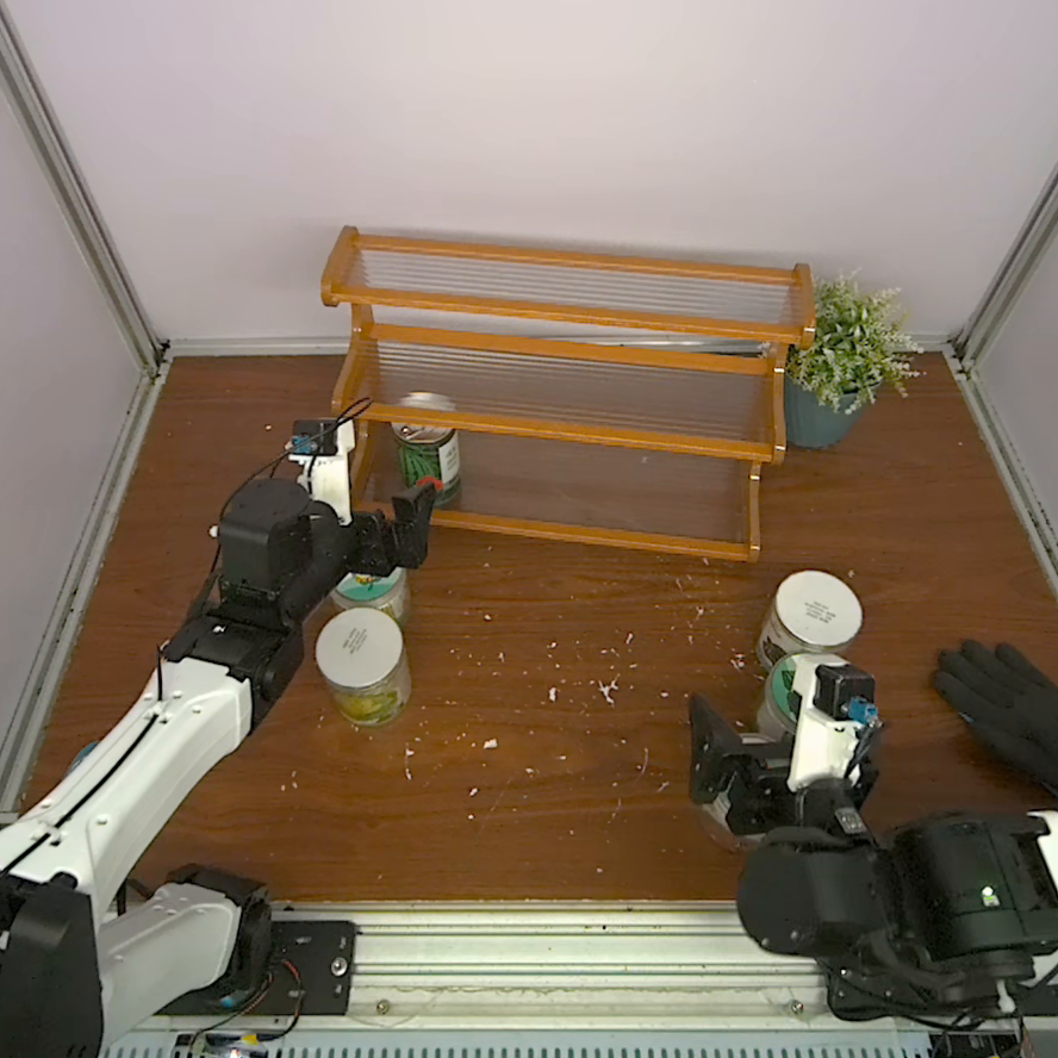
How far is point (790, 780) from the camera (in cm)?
59.8
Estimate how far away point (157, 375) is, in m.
1.243
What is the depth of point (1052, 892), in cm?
47.5
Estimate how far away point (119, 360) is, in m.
1.228
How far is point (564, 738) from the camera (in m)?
0.880
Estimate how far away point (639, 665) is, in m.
0.932
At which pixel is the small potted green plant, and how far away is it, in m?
(862, 353), 0.981 m
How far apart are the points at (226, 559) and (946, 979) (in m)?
0.518
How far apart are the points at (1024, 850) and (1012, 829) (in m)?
0.011
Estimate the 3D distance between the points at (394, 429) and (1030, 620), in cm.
74.6
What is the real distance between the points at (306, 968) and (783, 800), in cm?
44.5
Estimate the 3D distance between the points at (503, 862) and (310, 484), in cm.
40.4
